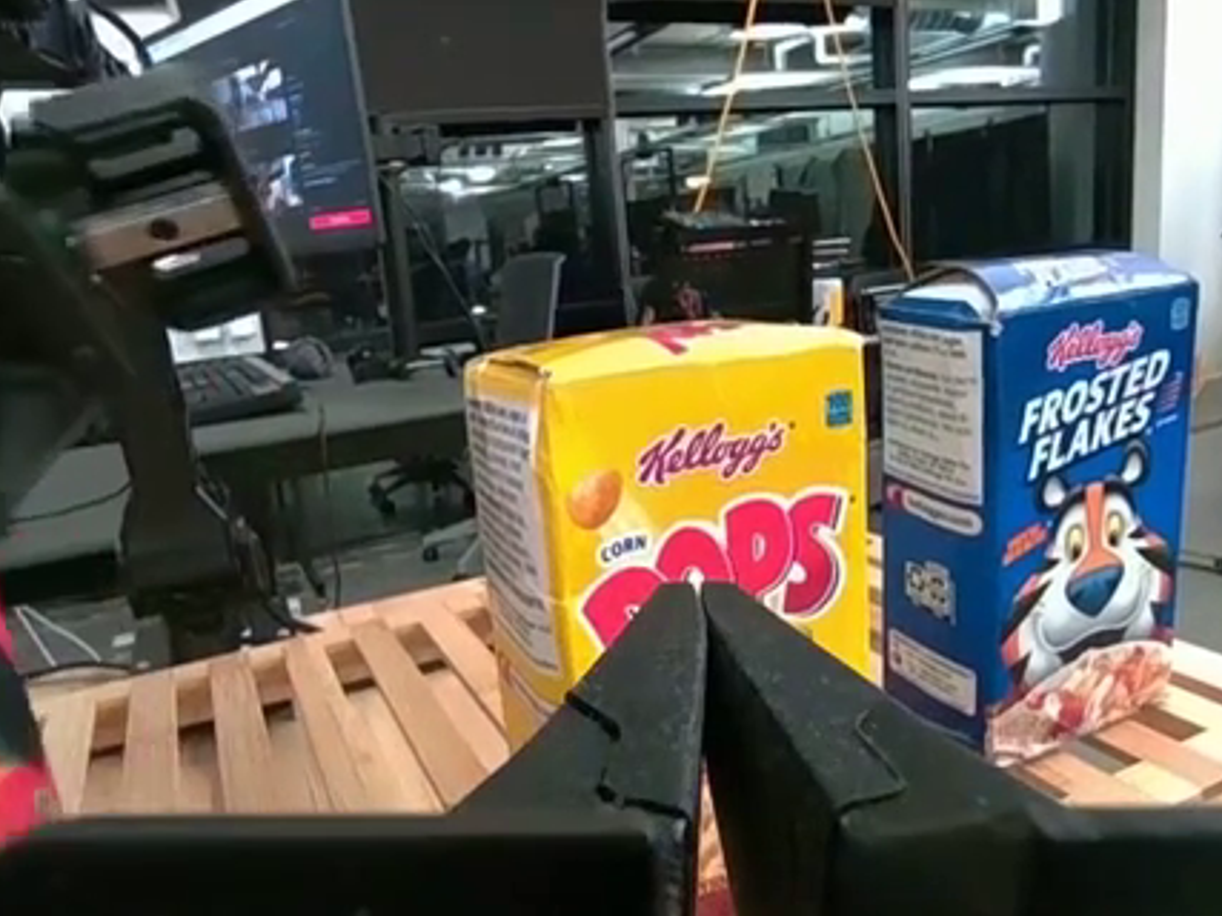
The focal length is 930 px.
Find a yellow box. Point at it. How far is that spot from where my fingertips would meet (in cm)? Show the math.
Where the fingertips would meet: at (709, 619), depth ≈ 10.9 cm
Yellow box: at (671, 528), depth ≈ 19.1 cm
Ahead = object depth - fingertip depth = 19.1 - 10.9 = 8.2 cm
Right of the fingertips ≈ 0.0 cm
Down from the fingertips ≈ -0.5 cm
Total distance = √(ahead² + right² + down²) = √(8.2² + 0.0² + (-0.5)²) = 8.2 cm
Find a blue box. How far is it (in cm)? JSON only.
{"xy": [1045, 488], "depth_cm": 24.9}
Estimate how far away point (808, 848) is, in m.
0.06
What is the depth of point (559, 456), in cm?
17.8
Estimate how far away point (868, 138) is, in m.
4.08
